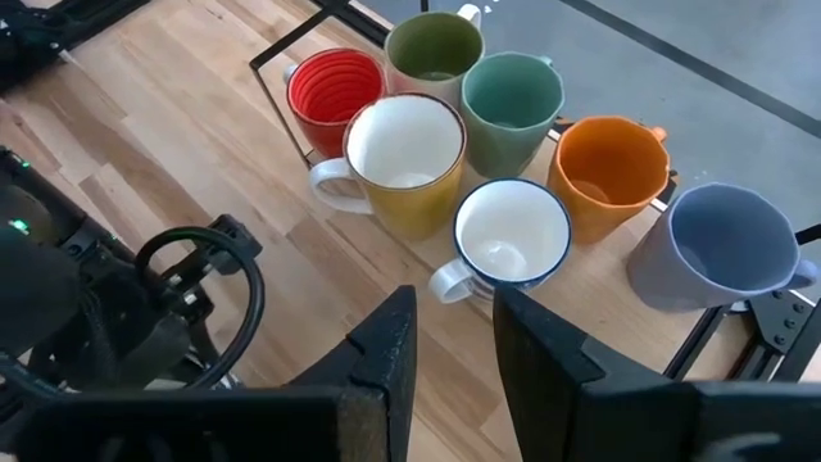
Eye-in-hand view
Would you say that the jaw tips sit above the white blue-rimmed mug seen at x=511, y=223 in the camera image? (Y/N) N.
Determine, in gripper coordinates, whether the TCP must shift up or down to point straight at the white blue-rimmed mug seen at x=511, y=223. Down.
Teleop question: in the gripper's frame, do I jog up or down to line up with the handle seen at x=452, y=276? Down.
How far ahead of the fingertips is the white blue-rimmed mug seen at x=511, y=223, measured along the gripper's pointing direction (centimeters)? 24.0 centimeters.
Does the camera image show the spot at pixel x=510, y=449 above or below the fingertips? Below.
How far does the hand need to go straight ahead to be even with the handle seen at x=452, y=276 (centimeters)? 17.3 centimeters.
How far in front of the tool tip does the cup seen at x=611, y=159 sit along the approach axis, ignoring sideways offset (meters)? 0.279 meters.
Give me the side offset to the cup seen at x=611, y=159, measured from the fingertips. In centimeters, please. Right 16.4 centimeters.
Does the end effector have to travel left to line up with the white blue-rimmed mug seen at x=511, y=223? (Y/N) N.
